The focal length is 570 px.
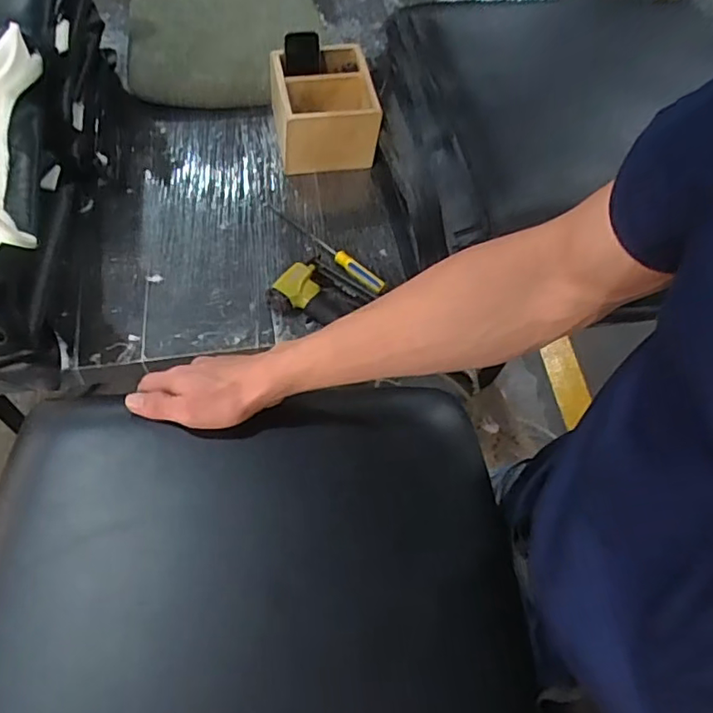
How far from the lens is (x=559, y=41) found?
119.5 centimetres

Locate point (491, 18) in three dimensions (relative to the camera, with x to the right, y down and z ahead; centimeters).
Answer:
(26.2, -66.5, 119.2)

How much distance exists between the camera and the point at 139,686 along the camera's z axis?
384 millimetres

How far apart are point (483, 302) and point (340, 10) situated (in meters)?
1.517

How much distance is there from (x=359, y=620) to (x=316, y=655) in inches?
1.68

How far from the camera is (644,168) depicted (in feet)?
1.095

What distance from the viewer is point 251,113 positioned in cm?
133.4

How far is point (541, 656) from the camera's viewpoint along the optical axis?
43.8cm

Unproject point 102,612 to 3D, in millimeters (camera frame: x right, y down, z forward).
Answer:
(-190, 191, 403)

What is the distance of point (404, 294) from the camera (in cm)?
44.1

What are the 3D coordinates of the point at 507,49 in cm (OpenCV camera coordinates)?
(28.5, -58.8, 116.0)

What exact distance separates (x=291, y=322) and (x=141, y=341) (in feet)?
0.894

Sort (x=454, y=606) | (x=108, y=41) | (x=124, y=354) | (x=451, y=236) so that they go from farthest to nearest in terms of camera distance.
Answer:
(x=108, y=41) → (x=124, y=354) → (x=451, y=236) → (x=454, y=606)

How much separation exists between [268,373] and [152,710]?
0.839 ft

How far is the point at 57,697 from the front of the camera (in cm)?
36.6

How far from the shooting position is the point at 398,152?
1090 millimetres

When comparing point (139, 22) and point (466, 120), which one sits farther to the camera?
point (139, 22)

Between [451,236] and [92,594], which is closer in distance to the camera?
[92,594]

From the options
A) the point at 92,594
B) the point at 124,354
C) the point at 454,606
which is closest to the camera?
the point at 92,594

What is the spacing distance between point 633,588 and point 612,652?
41 mm

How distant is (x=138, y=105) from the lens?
4.168 feet

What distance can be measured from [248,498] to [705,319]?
338mm
